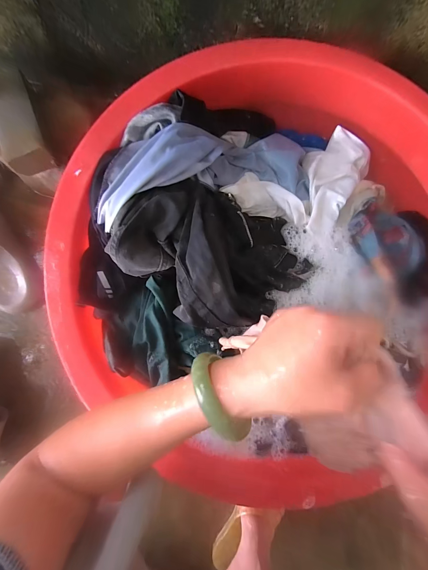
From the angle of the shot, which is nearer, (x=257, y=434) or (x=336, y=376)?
(x=336, y=376)

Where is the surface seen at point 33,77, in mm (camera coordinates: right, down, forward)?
(-370, -424, 531)

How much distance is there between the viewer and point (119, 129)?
396 millimetres

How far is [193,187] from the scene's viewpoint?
14.73 inches

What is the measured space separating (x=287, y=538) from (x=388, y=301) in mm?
532

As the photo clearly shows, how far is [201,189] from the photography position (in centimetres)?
37.7

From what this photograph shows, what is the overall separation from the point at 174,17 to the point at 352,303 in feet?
1.81

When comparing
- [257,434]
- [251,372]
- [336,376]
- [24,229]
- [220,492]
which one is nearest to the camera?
[336,376]

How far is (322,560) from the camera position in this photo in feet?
1.71

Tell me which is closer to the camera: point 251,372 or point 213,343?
point 251,372

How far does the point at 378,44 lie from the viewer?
16.87 inches

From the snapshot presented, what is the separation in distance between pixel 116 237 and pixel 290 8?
43.6cm

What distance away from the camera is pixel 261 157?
1.455 ft

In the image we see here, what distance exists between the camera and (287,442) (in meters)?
0.41

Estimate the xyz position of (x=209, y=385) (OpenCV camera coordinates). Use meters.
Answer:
(-0.003, 0.075, 0.192)

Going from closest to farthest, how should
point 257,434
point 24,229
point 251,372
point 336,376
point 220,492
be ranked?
point 336,376 → point 251,372 → point 220,492 → point 257,434 → point 24,229

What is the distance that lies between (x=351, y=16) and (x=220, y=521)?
911 millimetres

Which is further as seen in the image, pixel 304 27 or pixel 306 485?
pixel 304 27

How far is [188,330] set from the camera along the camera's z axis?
37.4cm

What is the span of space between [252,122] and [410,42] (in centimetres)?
27.5

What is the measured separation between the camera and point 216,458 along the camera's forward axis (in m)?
0.37

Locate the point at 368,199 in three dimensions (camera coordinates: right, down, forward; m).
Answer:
(0.262, -0.145, 0.439)

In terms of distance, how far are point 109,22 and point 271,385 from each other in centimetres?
60.7
